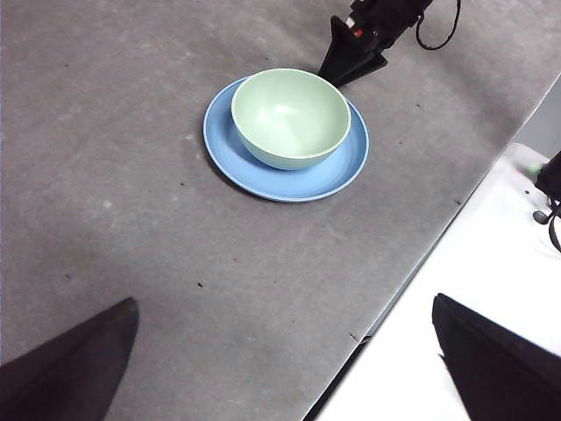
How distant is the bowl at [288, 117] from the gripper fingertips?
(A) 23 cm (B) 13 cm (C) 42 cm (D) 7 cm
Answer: C
